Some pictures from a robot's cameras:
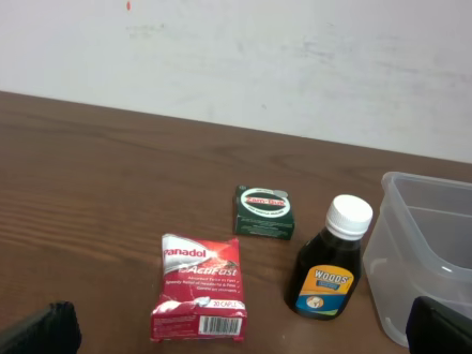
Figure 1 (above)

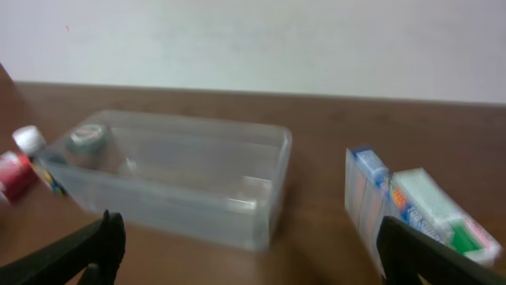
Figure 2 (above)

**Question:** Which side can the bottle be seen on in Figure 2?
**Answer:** left

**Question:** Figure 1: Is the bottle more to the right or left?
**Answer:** right

